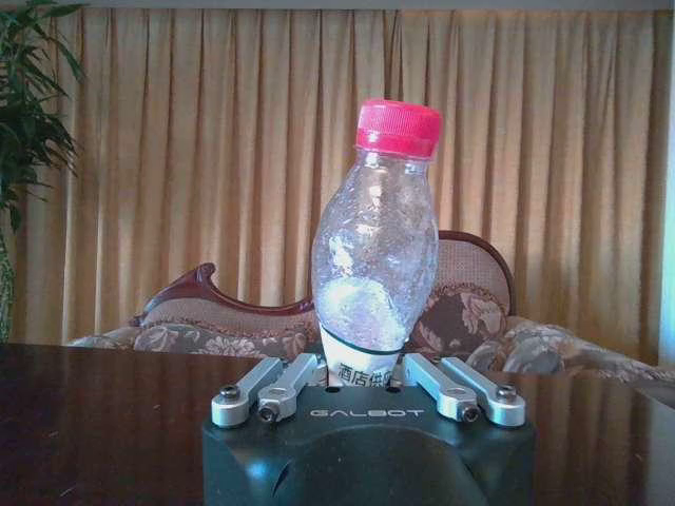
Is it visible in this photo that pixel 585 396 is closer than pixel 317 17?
Yes

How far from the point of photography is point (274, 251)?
7.839ft

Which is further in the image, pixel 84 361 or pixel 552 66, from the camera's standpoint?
pixel 552 66

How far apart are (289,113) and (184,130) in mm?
631

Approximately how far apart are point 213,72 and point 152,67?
0.370 m

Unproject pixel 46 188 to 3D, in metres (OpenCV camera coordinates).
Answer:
(-1.714, -0.405, 2.450)

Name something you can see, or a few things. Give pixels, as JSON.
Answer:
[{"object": "bottle", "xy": [377, 242]}]

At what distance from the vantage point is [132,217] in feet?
8.022

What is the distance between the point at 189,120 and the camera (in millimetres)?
2415

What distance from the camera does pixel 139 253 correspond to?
96.39 inches

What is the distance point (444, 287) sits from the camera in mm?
1570

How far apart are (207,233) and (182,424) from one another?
210.4 cm

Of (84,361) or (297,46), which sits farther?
(297,46)

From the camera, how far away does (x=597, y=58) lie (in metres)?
2.313

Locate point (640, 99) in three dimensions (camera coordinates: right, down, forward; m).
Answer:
(1.722, -0.876, 2.293)

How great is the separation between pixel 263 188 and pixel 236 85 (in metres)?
0.621

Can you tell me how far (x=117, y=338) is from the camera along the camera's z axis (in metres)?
1.671

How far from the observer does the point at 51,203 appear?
8.080ft
